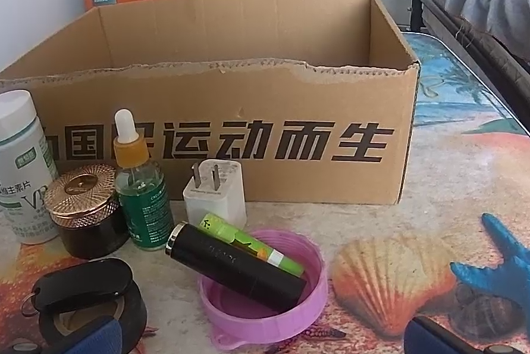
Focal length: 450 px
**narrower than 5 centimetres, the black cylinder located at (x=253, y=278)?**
Yep

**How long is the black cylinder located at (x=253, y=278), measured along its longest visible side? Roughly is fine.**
8 centimetres

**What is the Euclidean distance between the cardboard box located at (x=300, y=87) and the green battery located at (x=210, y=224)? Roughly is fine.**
10 centimetres

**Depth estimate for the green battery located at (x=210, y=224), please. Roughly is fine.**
25 centimetres

